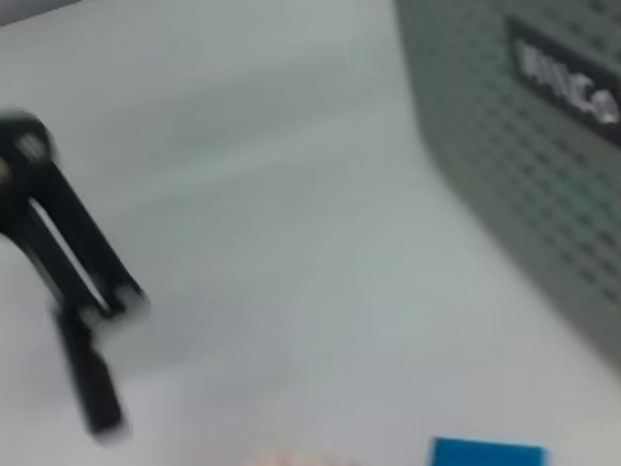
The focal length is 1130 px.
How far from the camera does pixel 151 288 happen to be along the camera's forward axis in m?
0.434

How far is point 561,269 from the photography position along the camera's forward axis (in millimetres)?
356

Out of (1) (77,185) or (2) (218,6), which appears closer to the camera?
(1) (77,185)

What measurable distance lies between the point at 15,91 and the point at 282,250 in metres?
0.222

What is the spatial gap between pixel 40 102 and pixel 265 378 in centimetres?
24.9

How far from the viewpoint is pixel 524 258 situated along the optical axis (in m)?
0.384

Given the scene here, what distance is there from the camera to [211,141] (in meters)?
0.509

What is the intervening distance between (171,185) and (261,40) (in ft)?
0.406

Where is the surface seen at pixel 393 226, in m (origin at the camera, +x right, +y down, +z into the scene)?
(0.031, -0.003, 0.435)

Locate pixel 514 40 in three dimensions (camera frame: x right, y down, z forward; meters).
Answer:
(0.057, -0.054, 0.321)

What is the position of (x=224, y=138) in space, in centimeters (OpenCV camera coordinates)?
(-3.9, -4.3, 50.9)

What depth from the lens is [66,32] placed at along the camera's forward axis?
2.065 ft

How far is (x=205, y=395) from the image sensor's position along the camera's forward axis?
15.12 inches

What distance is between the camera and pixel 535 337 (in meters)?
0.377

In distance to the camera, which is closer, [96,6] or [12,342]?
[12,342]

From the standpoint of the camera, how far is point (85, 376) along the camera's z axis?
309mm

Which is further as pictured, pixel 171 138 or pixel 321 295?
pixel 171 138

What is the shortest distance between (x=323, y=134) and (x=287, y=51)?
84mm

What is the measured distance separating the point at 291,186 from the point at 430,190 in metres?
0.058

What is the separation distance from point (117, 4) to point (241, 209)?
235 millimetres

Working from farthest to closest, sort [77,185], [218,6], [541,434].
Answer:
[218,6], [77,185], [541,434]

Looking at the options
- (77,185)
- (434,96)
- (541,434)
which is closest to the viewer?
(541,434)

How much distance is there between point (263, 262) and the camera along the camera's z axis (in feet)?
1.421
